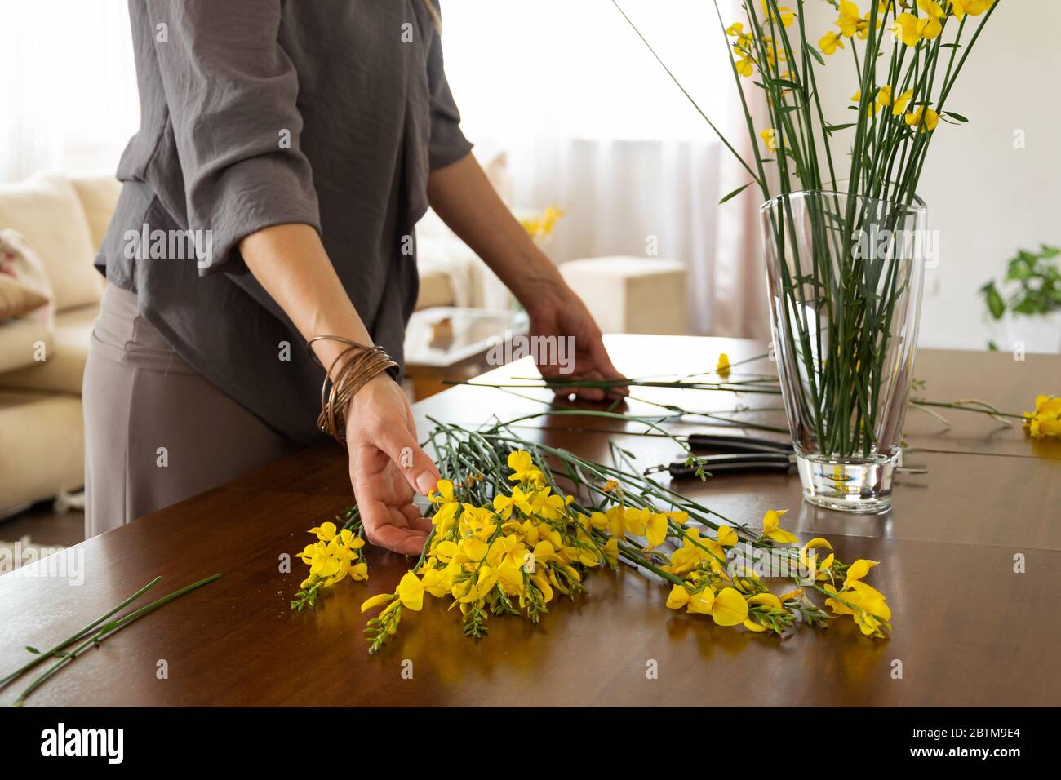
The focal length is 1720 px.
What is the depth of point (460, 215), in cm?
210.4
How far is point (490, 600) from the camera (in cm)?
130.1
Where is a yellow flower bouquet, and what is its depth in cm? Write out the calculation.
Location: (584, 529)
Edge pixels: (313, 529), (865, 572)
Apparent size = √((865 − 313)² + (572 − 529)²) = 554 px
Physical size ≈ 43.4 cm
Depth = focal length × physical size / apparent size = 1720 × 43.4 / 554 = 134.7 cm
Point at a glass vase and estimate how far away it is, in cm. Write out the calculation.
Location: (845, 334)
Edge pixels: (842, 194), (849, 509)
Apparent size = √((849 − 842)² + (509 − 194)²) = 315 px
Physical size ≈ 27.5 cm
Depth = focal length × physical size / apparent size = 1720 × 27.5 / 315 = 150.2 cm
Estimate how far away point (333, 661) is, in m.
1.238
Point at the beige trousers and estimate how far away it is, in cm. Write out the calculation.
Location: (156, 423)
Edge pixels: (103, 295), (194, 494)
Apparent size = √((194 − 103)² + (494 − 295)²) = 219 px
Physical size ≈ 23.2 cm
Depth = focal length × physical size / apparent size = 1720 × 23.2 / 219 = 182.2 cm
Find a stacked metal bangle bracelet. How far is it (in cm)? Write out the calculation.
Location: (346, 380)
Edge pixels: (324, 432), (361, 344)
Apparent size = √((361 − 324)² + (432 − 344)²) = 95 px
Physical size ≈ 8.4 cm
Depth = focal length × physical size / apparent size = 1720 × 8.4 / 95 = 152.1 cm
